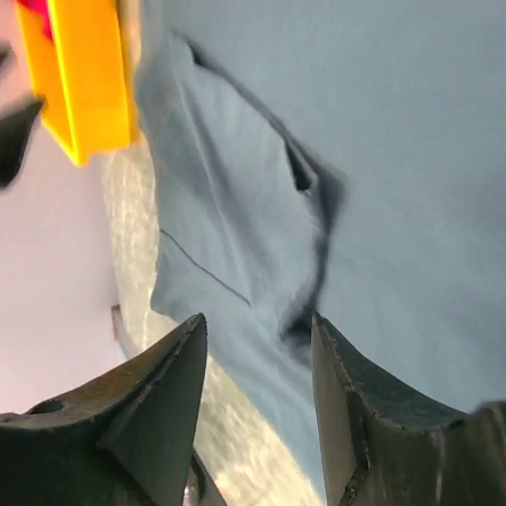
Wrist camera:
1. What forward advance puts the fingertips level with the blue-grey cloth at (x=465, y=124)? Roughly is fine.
2 inches
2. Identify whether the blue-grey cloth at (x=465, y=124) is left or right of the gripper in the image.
right
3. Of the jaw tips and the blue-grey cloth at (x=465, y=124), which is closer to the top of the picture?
the blue-grey cloth at (x=465, y=124)
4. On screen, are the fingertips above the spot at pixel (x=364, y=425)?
yes
